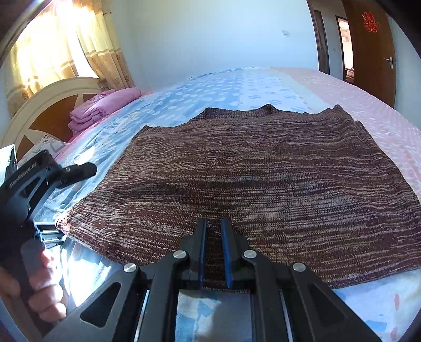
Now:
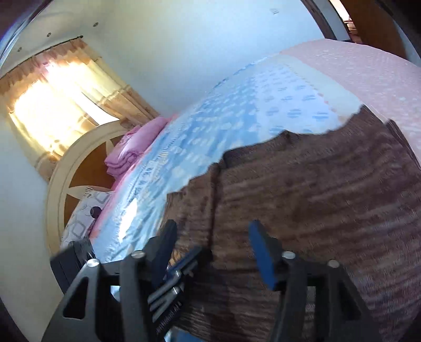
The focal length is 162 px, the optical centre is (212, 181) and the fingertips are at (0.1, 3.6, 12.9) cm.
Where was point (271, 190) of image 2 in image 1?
[252, 133]
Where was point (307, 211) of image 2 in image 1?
[286, 148]
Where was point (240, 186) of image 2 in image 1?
[220, 128]
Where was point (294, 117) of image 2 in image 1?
[274, 103]
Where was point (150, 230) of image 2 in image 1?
[105, 168]
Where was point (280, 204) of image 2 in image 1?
[260, 141]
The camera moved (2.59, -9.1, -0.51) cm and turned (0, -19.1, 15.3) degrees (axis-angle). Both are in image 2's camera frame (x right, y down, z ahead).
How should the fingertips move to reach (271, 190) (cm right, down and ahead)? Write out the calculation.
In image 1: (252, 133)
Lens distortion: small
Corrected for the turn = (252, 133) rotated by (0, 19.1, -15.3) degrees = (299, 108)
Parallax in y = 108 - 190 = -82 px
Pixels from centre = 108 - 181 = -73 px
Depth = (focal length * move down - pixels from centre * move ahead) / parallax = (162 * (-9.1) - (-73) * (-0.51)) / (-82) = (-1474.2 - 37.23) / (-82) = -1511.43 / (-82) = 18.4 cm
Right of the camera: about 7.1 cm
Down from the camera: about 1.1 cm
Offset = (right, down, depth) - fingertips = (7.1, 1.1, 18.4) - (0.1, 3.6, 12.9) = (7.0, -2.5, 5.5) cm
Between the fingers? no
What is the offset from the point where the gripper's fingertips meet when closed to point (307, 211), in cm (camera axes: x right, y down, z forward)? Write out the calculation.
In image 1: (286, 148)
Lens distortion: too large to triangulate
Depth by eye: about 13.4 cm
Right of the camera: about 9.1 cm
Down from the camera: about 3.0 cm
Offset = (right, down, depth) - fingertips = (9.1, 3.0, 13.4) - (0.1, 3.6, 12.9) = (9.0, -0.6, 0.5) cm
Between the fingers? no
